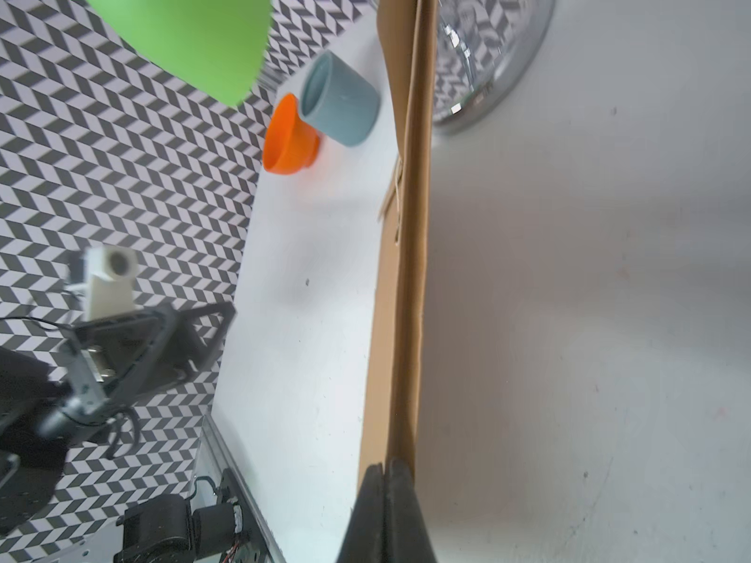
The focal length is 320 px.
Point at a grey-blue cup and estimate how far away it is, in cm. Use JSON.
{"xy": [338, 101], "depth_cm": 35.2}
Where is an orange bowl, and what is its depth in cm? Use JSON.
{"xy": [291, 138], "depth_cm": 44.0}
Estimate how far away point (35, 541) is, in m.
0.566
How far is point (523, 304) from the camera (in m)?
0.210
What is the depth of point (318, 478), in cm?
34.2
